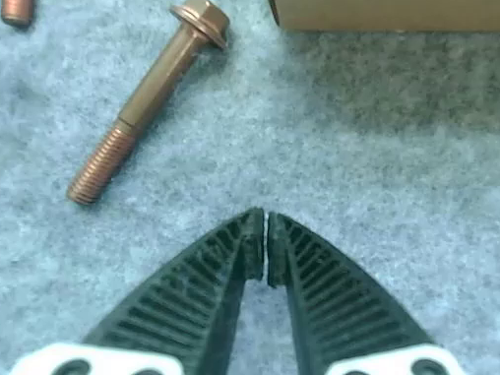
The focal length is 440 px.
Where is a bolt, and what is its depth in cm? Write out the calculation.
Pixel: (204, 25)
Edge pixels: (116, 171), (211, 3)
Span in pixels = sqrt((211 - 116)^2 + (171 - 3)^2) = 193 px
Real span: about 6.1 cm
Depth = focal length * real span / span in pixels = 440 * 6.1 / 193 = 13.9 cm
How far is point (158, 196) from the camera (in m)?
0.141
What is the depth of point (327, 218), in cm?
13.7
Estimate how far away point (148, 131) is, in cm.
14.4
